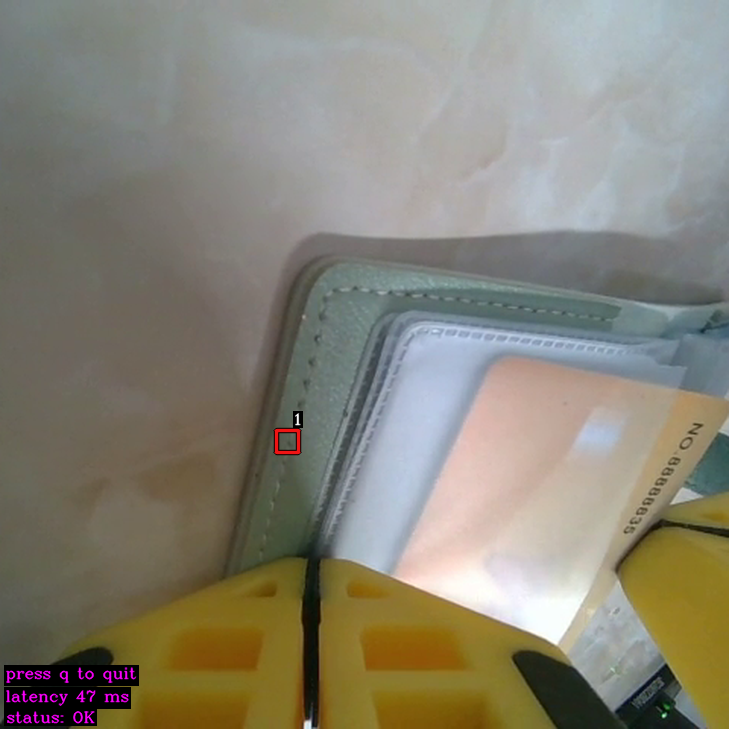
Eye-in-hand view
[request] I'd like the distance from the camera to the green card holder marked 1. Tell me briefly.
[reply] Depth: 7.8 cm.
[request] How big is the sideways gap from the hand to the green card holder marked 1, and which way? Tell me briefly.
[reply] For the green card holder marked 1: 0.3 cm to the left.
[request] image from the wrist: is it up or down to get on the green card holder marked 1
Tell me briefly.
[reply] Move the hand up.
